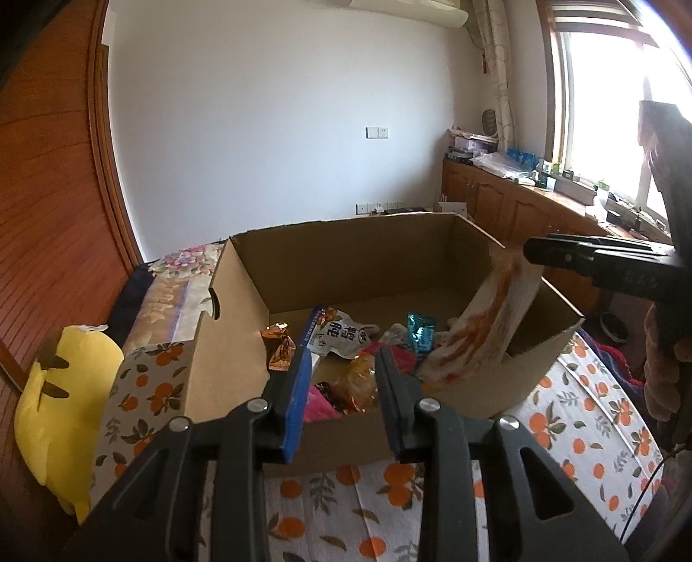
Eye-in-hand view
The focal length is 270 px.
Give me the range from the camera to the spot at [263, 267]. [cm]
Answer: Maybe 32.0 cm.
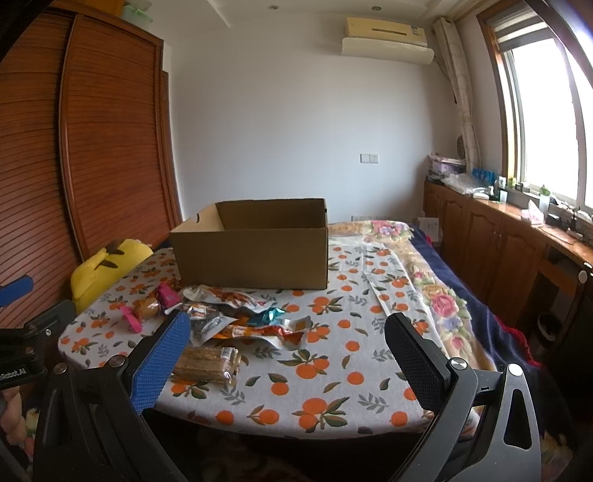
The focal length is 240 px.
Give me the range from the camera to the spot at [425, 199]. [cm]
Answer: Maybe 205.7 cm.
